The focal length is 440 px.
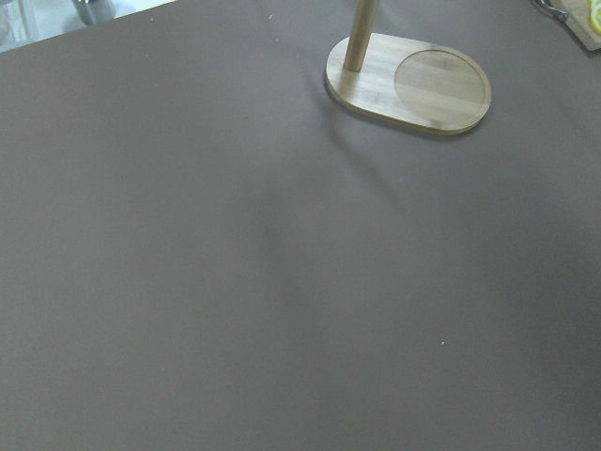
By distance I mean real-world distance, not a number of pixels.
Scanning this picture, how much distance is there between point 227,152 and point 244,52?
0.155 m

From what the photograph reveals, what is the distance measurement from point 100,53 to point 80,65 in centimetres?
3.0

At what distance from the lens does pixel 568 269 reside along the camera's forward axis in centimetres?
49.1

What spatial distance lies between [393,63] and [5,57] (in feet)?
1.626

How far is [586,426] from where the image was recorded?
429 millimetres

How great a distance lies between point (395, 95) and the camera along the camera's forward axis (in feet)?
1.828

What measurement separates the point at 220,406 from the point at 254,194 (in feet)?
0.742

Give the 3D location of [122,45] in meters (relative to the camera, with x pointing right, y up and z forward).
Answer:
(-0.232, 0.237, 0.566)

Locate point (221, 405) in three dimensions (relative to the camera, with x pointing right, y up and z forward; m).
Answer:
(-0.076, -0.168, 0.413)

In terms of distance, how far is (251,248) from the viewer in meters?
0.475

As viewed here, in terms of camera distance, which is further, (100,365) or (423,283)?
(423,283)

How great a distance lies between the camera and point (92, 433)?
397mm

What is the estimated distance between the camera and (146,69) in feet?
1.818

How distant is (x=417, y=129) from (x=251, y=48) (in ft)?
0.795

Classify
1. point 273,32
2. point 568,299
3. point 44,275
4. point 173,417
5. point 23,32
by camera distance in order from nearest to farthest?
point 173,417
point 44,275
point 568,299
point 273,32
point 23,32

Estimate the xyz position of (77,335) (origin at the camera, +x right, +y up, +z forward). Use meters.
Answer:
(-0.219, -0.106, 0.428)

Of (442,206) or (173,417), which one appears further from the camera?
(442,206)

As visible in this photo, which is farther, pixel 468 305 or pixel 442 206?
pixel 442 206

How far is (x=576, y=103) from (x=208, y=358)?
56.8 centimetres

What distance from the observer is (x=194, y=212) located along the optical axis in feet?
1.593

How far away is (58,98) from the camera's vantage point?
20.82 inches

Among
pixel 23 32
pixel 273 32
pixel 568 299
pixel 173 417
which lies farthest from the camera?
pixel 23 32

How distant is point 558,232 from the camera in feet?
1.666
